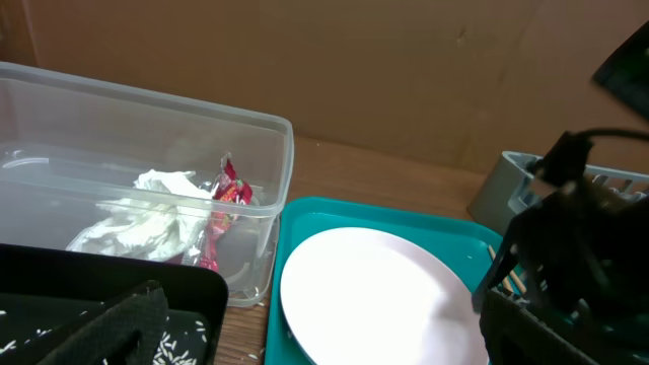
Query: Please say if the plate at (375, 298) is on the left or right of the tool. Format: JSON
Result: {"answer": "right"}
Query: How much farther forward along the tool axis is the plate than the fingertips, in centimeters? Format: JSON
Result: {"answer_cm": 16.1}
